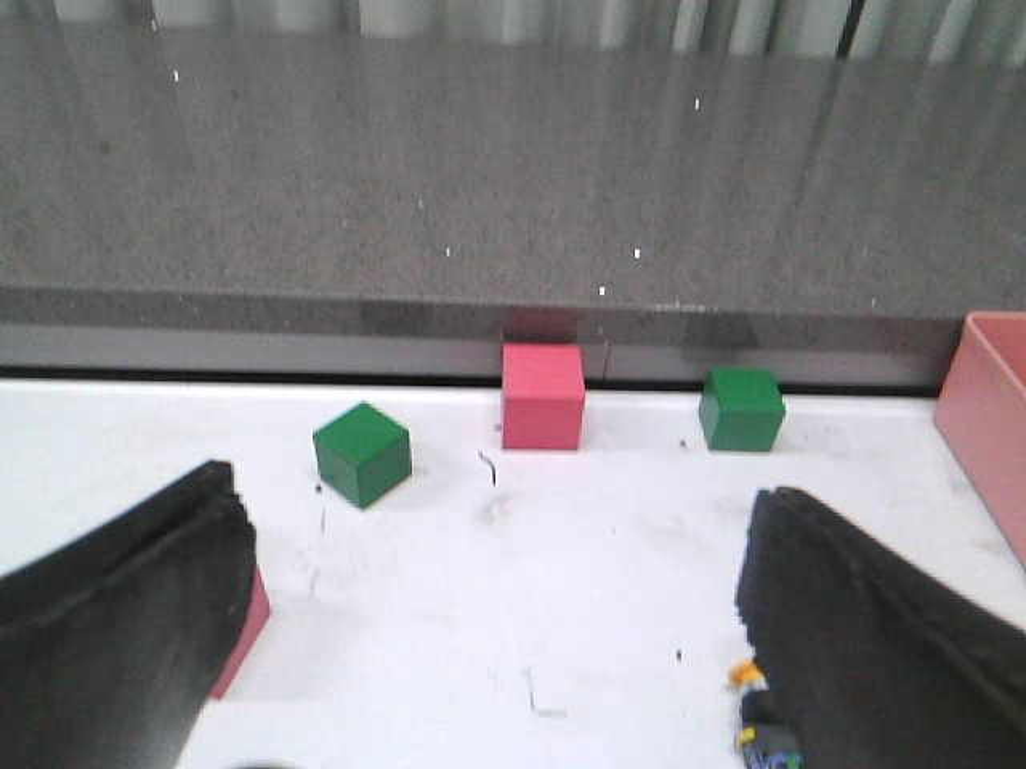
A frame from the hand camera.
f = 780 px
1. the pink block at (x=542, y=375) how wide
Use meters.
approx. 0.058 m
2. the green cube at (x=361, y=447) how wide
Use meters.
approx. 0.068 m
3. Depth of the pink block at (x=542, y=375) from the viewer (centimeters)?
approx. 58.5 cm
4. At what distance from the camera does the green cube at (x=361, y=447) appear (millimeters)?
approx. 536 mm
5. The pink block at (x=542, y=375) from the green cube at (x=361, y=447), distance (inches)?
approx. 5.6 in
